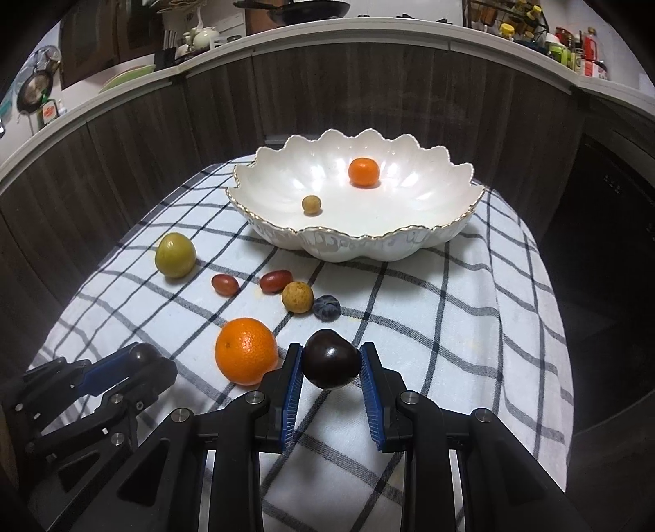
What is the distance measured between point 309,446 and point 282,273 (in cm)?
14.3

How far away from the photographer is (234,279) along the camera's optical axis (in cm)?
22.1

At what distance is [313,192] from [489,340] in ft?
0.93

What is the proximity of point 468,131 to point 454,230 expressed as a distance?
1.830ft

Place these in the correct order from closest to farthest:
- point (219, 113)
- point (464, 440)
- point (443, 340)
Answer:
point (464, 440) < point (443, 340) < point (219, 113)

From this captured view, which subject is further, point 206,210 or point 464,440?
point 206,210

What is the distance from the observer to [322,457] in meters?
0.13

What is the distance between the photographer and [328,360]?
0.10 metres

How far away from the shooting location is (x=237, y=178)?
25.7cm

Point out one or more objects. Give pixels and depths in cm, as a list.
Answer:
- big orange (247, 351): 14.5 cm
- small tan fruit (311, 204): 28.1 cm
- green fruit (175, 255): 21.8 cm
- blueberry (326, 307): 19.6 cm
- white bowl (409, 246): 18.2 cm

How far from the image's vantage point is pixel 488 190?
33.7 cm

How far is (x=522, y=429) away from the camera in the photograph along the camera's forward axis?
0.11 m

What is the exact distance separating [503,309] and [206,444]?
0.753 feet

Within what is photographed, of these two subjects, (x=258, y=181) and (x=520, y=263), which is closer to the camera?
(x=520, y=263)

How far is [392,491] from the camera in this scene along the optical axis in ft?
0.35

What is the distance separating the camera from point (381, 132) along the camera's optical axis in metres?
0.63

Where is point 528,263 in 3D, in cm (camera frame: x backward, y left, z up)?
(-22.1, -22.3, 2.1)

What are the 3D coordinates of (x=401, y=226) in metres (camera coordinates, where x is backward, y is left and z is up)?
(-0.270, -0.078, 0.063)
